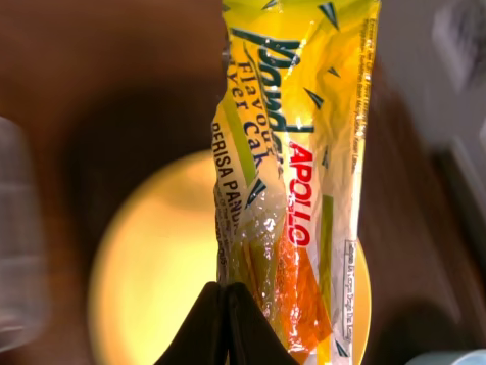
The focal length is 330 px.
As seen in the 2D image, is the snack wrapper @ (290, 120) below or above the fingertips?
The snack wrapper @ (290, 120) appears above the fingertips in the 2D image.

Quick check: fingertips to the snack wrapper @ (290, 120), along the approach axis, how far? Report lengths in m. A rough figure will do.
Looks like 0.03 m.

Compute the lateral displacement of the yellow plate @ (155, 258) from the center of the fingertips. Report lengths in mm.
For the yellow plate @ (155, 258): 42 mm left.

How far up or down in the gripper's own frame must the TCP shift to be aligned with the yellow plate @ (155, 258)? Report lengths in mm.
For the arm to point straight at the yellow plate @ (155, 258), its up/down shift in the end effector's frame is 68 mm down.

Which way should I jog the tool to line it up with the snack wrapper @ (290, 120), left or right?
right

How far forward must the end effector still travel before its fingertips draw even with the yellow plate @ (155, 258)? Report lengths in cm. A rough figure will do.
I'd say 10 cm.

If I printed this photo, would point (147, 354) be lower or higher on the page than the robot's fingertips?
In the photo, point (147, 354) appears lower than the robot's fingertips.

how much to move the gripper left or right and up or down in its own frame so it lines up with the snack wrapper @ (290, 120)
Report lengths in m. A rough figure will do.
It's 0.02 m right and 0.04 m up in the gripper's frame.

